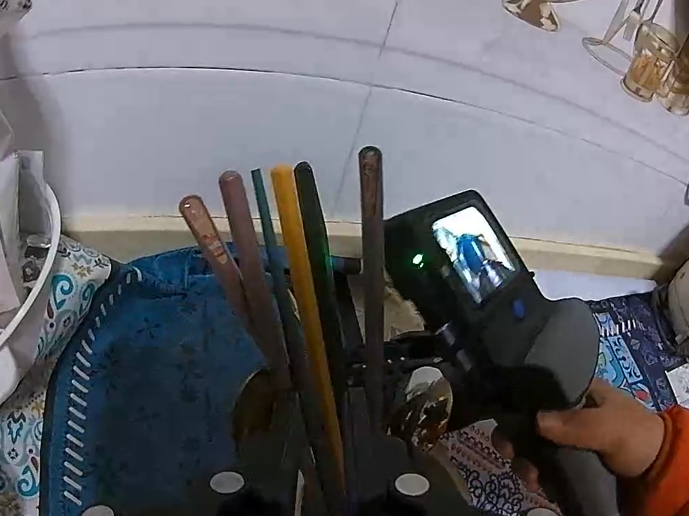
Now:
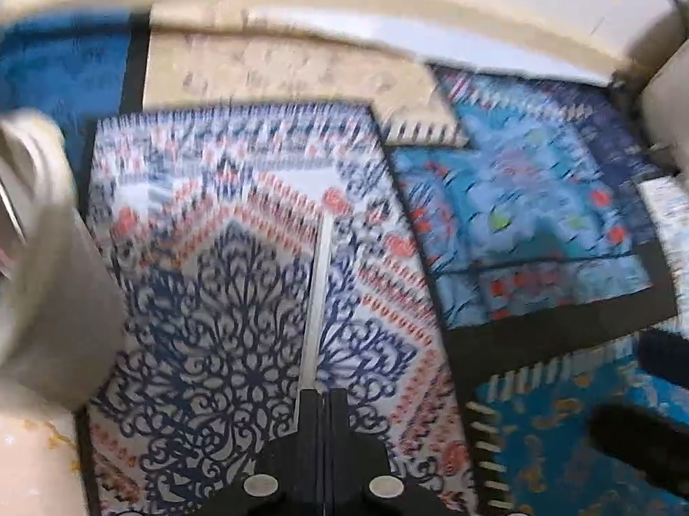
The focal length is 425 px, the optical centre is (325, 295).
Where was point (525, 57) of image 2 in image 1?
[594, 284]
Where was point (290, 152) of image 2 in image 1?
hidden
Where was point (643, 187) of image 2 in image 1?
[670, 375]
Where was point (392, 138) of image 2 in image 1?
hidden
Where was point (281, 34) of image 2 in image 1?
hidden
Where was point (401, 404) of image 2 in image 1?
out of view
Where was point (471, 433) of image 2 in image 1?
out of view
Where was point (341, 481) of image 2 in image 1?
on the gripper
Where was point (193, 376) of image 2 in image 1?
out of view
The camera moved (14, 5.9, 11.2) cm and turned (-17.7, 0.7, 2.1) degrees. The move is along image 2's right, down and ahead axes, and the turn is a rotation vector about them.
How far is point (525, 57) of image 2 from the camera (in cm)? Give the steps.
In image 1: (594, 284)
Lens distortion: too large to triangulate
Depth ≈ 31.9 cm
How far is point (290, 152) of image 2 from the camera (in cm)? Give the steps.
In image 1: hidden, so can't triangulate
Depth ≈ 22.7 cm
